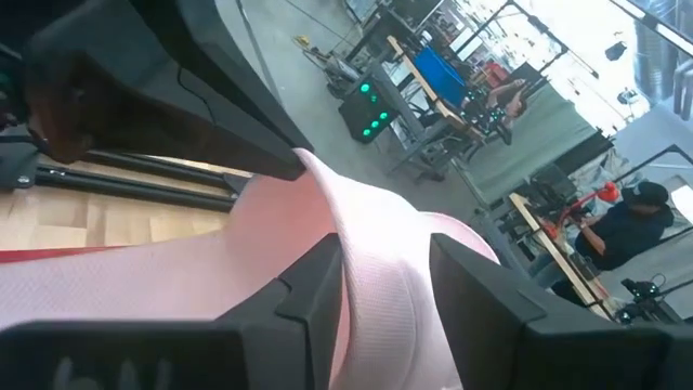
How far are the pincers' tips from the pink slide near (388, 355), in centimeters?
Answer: My estimate: 3.0 cm.
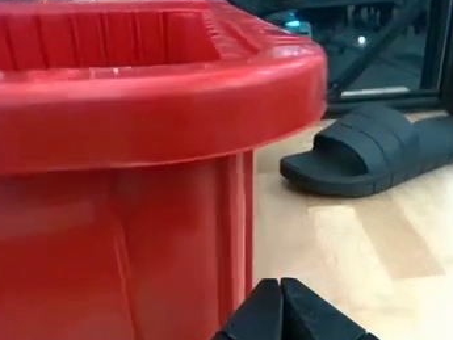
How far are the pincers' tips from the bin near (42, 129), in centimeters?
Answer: My estimate: 6.7 cm.
